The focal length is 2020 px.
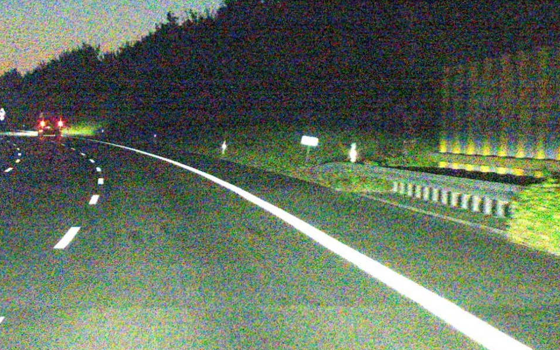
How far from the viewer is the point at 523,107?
42.9 m

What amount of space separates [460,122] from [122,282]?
3007 cm

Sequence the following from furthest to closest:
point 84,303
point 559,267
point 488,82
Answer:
point 488,82, point 559,267, point 84,303

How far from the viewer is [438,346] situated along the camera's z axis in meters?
15.1

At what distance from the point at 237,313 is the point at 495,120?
2980cm

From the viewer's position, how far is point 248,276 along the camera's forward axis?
22338 mm

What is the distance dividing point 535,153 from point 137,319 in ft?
80.3

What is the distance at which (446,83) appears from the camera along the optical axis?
172ft

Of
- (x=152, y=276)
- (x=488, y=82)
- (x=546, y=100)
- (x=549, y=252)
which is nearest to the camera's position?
(x=152, y=276)

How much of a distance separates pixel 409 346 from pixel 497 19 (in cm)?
4848

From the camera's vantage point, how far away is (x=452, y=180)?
42.6 m

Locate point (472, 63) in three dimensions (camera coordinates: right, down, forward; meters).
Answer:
(5.49, -3.15, 57.56)

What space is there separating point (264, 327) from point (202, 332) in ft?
1.96

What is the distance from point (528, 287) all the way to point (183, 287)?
356 cm

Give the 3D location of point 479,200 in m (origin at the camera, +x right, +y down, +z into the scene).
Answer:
(4.01, 0.51, 40.73)

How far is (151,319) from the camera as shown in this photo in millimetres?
17310

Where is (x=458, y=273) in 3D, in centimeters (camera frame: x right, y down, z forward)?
(202, 111, 2290)

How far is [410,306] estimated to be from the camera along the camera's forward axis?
18.7 m

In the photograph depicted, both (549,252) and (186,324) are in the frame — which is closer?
(186,324)

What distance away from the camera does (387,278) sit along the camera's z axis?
2209 cm

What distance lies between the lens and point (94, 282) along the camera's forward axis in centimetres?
2161

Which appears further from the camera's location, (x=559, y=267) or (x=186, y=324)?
(x=559, y=267)

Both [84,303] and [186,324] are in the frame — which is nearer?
[186,324]
